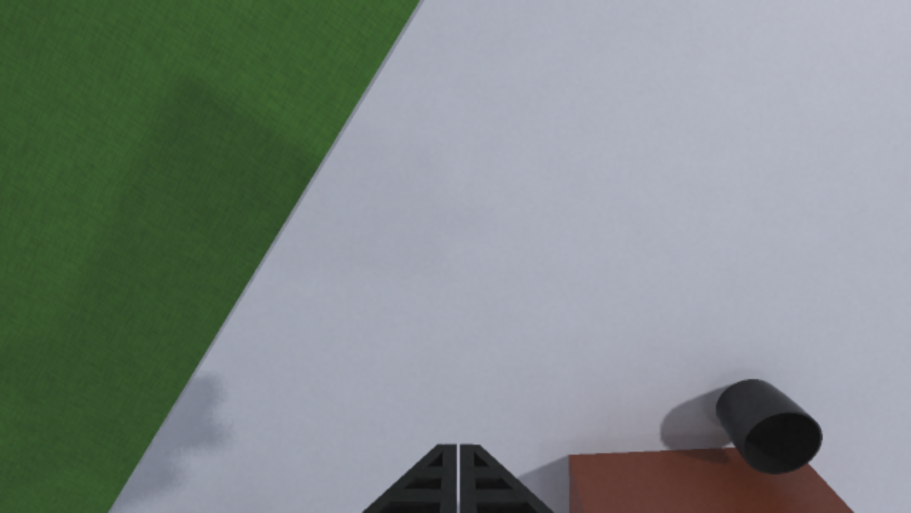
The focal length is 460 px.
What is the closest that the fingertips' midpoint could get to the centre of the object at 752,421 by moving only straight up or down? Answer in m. 0.172 metres
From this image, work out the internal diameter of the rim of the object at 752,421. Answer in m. 0.036 metres
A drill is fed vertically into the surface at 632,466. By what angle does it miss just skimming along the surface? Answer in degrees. 0°
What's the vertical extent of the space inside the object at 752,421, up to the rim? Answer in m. 0.024 metres
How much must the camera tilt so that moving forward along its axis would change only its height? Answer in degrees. 18°
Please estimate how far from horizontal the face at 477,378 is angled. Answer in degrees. 0°
